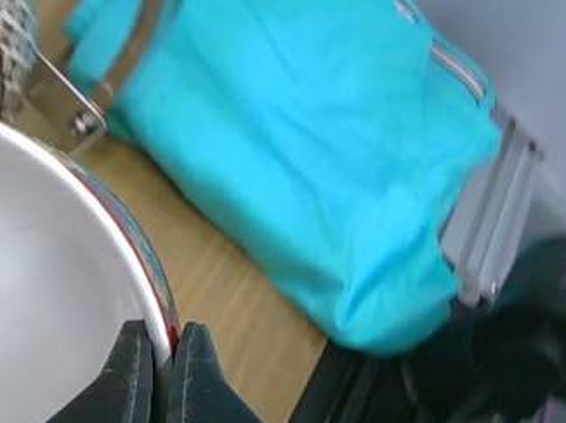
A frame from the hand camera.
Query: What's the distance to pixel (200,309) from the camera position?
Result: 14.9 in
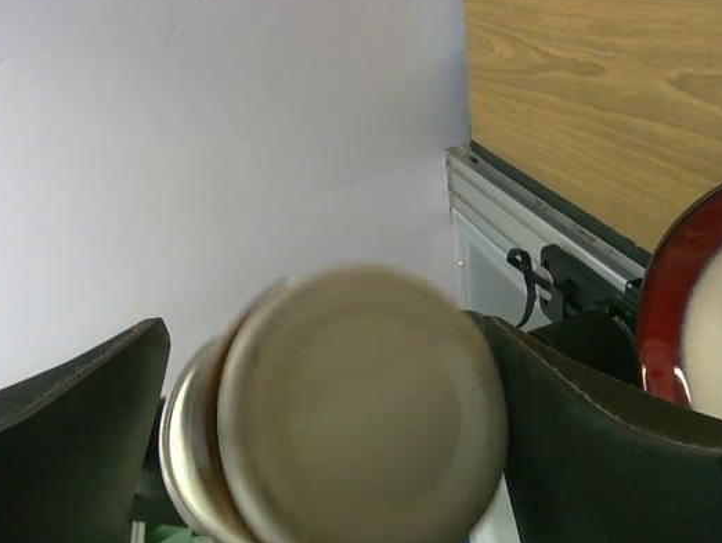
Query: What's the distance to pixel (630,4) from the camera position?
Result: 11.5 in
